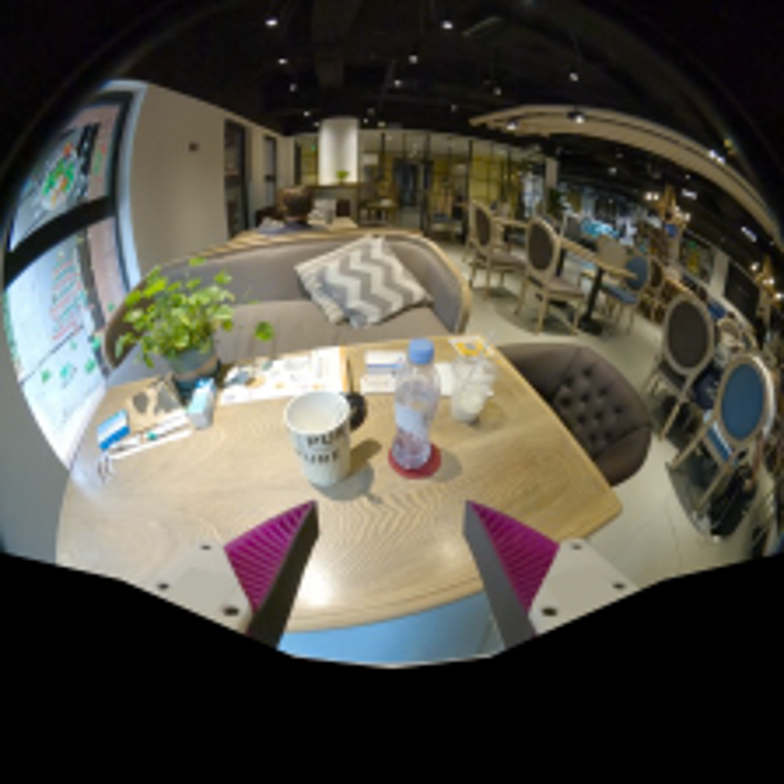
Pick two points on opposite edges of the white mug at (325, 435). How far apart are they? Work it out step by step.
Physical span ≈ 13.9 cm
Edge pixels: (325, 393), (325, 484)
Span in pixels = 484 − 393 = 91 px
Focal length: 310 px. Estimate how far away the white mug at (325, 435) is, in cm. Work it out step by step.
Depth = focal length × physical span ÷ span in pixels = 310 × 13.9 ÷ 91 = 47.4 cm
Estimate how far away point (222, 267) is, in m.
1.329
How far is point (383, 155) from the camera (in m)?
4.723
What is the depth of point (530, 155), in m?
4.668
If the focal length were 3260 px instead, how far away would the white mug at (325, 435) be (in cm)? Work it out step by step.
Depth = focal length × physical span ÷ span in pixels = 3260 × 13.9 ÷ 91 = 498.0 cm
